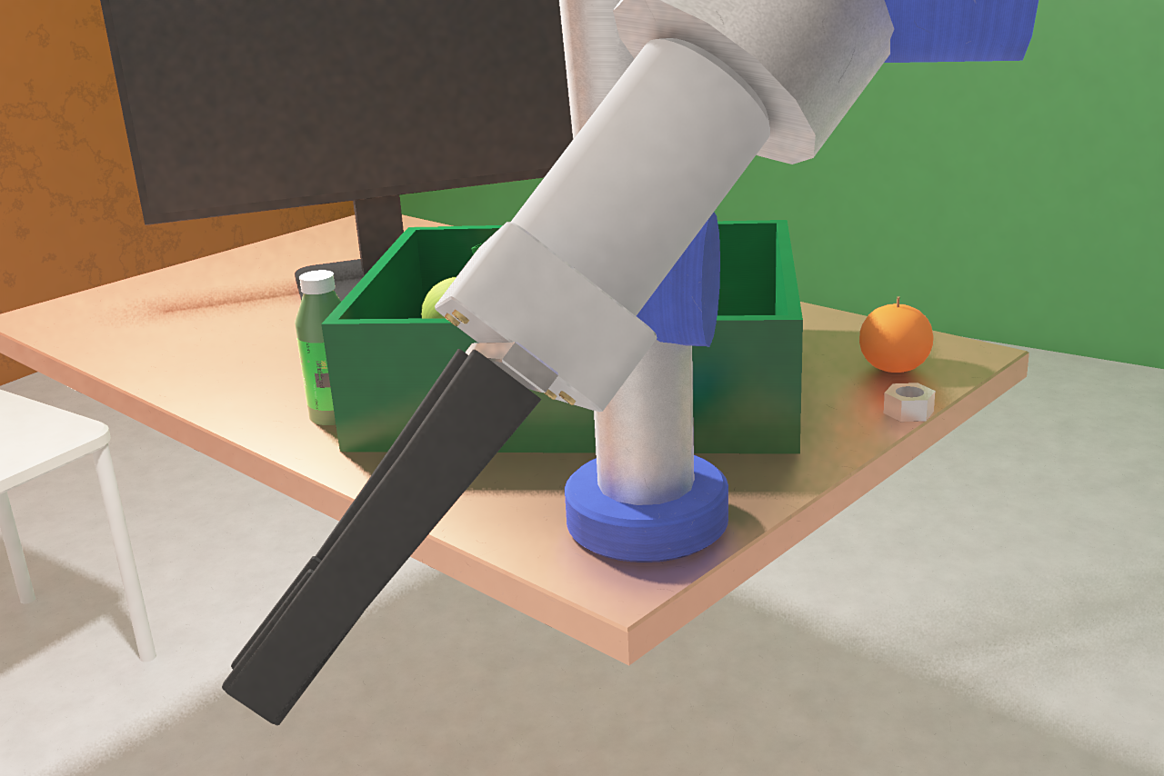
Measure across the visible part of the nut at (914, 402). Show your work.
Real span ~ 4.2 cm
Endpoints: (884, 402), (934, 402)
Span in pixels = 934 - 884 = 50 px
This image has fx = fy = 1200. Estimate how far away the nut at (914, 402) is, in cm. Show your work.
Distance from the camera = focal length * real span / span in pixels = 1200 * 4.2 / 50 = 100.8 cm
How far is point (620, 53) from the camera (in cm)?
71.9
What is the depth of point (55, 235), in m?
3.540
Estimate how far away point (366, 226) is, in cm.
148.4
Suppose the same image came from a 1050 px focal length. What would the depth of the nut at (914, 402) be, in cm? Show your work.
Distance from the camera = focal length * real span / span in pixels = 1050 * 4.2 / 50 = 88.2 cm
